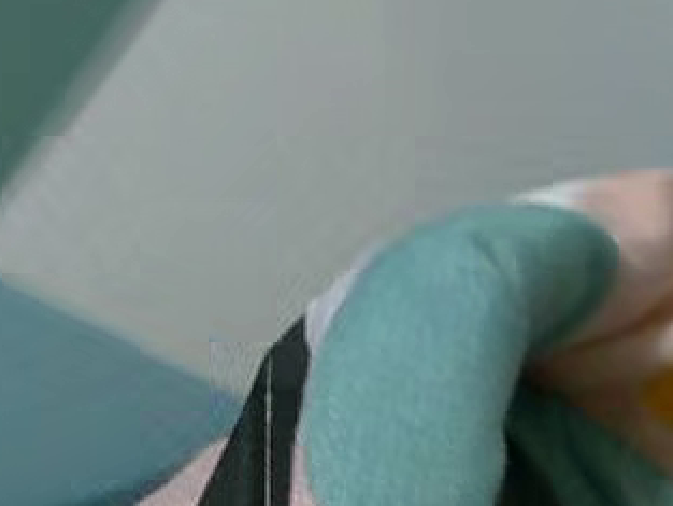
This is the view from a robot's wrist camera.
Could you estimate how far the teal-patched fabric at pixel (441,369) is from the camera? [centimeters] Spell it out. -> Seven centimetres
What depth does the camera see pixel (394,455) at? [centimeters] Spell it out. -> Six centimetres
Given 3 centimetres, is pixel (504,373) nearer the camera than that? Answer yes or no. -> No
